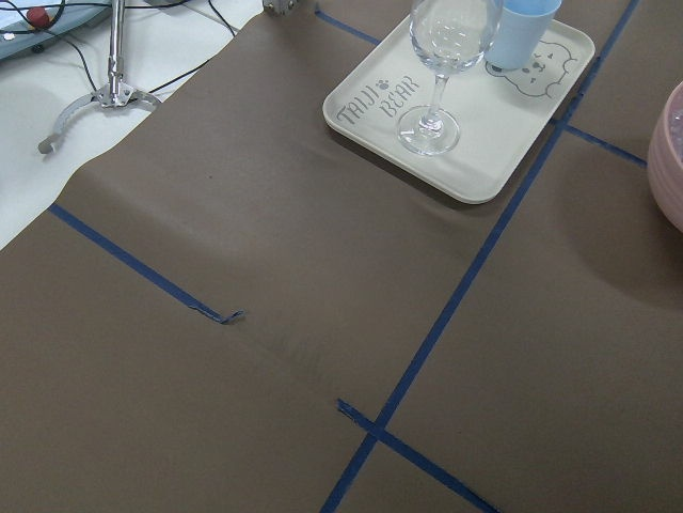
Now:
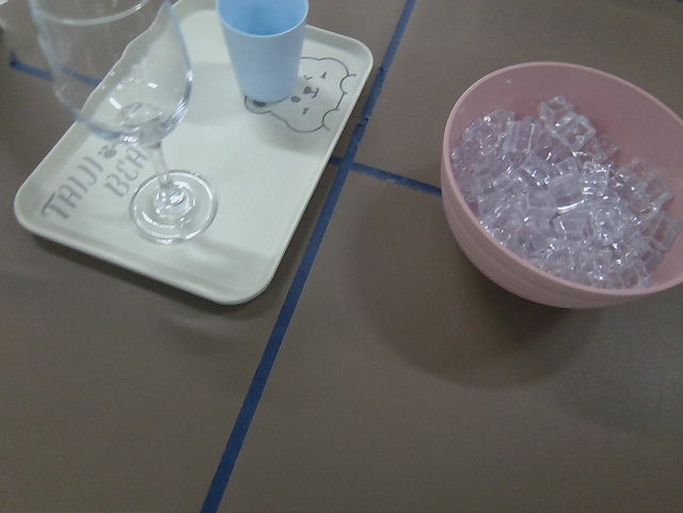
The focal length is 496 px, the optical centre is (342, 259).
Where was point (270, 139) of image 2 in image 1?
[503, 96]
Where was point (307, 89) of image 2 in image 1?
[536, 64]
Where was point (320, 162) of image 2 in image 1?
[542, 120]
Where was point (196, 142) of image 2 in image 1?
[447, 89]
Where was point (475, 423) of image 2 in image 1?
[642, 325]
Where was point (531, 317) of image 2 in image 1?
out of view
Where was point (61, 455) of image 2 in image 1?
[343, 271]
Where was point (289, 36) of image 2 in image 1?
[542, 20]
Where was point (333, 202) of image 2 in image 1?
[548, 150]
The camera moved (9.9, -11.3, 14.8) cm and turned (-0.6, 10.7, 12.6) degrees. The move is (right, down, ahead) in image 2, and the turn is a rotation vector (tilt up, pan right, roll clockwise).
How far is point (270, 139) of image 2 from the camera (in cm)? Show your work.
In image 1: (503, 96)
Lens distortion: small
Corrected for the turn = (503, 96) rotated by (0.6, -10.7, -12.6) degrees = (368, 76)
Parallax in x = 368 - 270 = 98 px
Pixels from centre = 368 - 342 = 26 px
Depth = (focal length * move right - pixels from centre * move ahead) / parallax = (496 * 9.9 - 26 * 14.8) / 98 = (4910.4 - 384.8) / 98 = 4525.6 / 98 = 46.2 cm
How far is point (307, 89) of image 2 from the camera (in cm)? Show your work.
In image 1: (536, 64)
Lens distortion: small
Corrected for the turn = (536, 64) rotated by (0.6, -10.7, -12.6) degrees = (392, 41)
Parallax in x = 392 - 307 = 85 px
Pixels from centre = 392 - 342 = 50 px
Depth = (focal length * move right - pixels from centre * move ahead) / parallax = (496 * 9.9 - 50 * 14.8) / 85 = (4910.4 - 740) / 85 = 4170.4 / 85 = 49.1 cm
